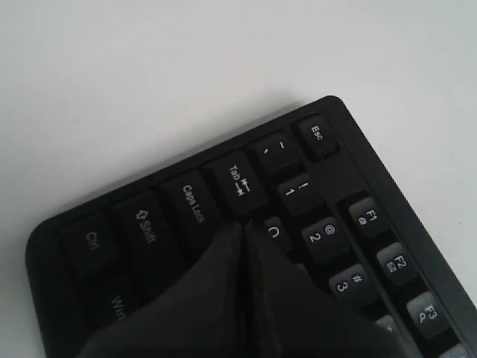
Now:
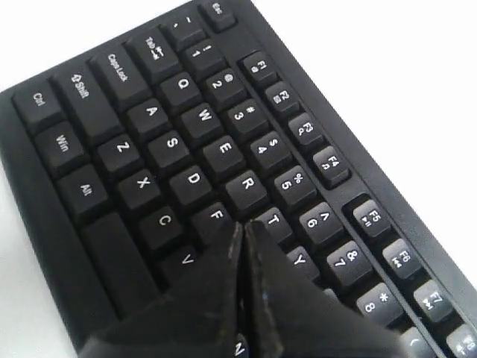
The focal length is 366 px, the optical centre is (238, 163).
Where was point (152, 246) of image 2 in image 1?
out of view
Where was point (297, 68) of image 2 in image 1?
[414, 221]
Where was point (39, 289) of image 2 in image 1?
out of view
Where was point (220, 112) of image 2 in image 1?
[317, 276]
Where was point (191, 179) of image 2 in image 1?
out of view
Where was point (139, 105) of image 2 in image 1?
hidden
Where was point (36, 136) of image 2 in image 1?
[86, 293]
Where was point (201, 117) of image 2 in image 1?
hidden
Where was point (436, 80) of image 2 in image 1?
out of view
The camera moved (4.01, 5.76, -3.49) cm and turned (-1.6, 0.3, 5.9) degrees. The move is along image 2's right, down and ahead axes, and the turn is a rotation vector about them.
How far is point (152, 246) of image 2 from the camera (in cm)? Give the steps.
Same point in image 1: out of view, so can't triangulate
Depth ≈ 14.7 cm
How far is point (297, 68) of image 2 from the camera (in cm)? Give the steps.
Same point in image 1: (414, 221)
Lens distortion: small
With the camera's turn undone = (414, 221) rotated by (1.6, -0.3, -5.9) degrees = (416, 192)
Parallax in y = 192 − 68 = 124 px
Pixels from centre = 192 − 163 = 29 px
Depth = (focal length × move down − pixels from centre × move ahead) / parallax = (366 × 5.76 − 29 × (-3.49)) / 124 = (2108.16 − (-101.21)) / 124 = 2209.37 / 124 = 17.8 cm
